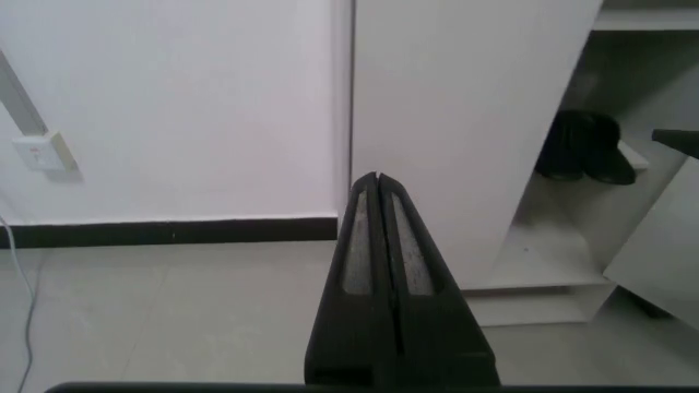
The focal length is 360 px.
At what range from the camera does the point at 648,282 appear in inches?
22.02

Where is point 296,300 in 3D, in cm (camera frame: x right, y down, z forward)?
(-10.1, 19.4, 70.3)

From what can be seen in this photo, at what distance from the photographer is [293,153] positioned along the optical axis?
68.2 centimetres

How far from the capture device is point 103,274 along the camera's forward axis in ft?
2.400

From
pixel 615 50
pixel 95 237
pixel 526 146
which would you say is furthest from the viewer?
pixel 95 237

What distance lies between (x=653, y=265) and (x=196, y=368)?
0.768 m

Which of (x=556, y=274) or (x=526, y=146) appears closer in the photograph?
(x=526, y=146)

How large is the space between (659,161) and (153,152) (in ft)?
2.748

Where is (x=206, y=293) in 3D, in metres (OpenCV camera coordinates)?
(-0.282, 0.181, 0.709)

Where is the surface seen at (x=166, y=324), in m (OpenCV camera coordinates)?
(-0.341, 0.230, 0.665)

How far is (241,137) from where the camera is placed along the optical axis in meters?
0.657

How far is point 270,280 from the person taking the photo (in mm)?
732

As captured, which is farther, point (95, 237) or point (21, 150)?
point (95, 237)

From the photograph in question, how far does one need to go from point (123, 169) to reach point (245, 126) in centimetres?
25.9

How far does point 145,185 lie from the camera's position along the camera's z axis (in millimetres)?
701

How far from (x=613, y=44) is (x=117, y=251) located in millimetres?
1036

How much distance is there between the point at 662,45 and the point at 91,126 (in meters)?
0.923

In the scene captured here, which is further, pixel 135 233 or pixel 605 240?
pixel 135 233

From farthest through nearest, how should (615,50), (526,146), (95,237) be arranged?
(95,237) > (615,50) > (526,146)

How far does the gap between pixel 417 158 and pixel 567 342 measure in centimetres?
53.6

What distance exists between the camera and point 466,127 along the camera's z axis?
0.400 m

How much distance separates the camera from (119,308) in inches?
26.95

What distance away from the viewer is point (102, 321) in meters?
0.666
